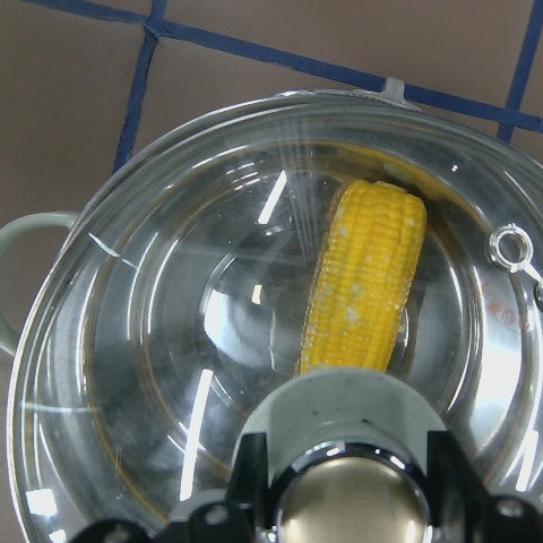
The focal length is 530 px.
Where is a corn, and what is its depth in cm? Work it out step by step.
Pixel: (368, 273)
Endpoints: (317, 270), (408, 295)
Size in pixels = √((408 - 317)² + (295 - 270)²) = 94 px
Physical size ≈ 4.8 cm
Depth = focal length × physical size / size in pixels = 530 × 4.8 / 94 = 27.1 cm
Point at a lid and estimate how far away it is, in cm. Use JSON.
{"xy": [171, 341], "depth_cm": 26.9}
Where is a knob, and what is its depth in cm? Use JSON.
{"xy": [339, 515], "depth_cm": 13.2}
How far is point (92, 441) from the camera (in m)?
0.217
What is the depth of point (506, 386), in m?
0.258
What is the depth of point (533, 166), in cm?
19.3
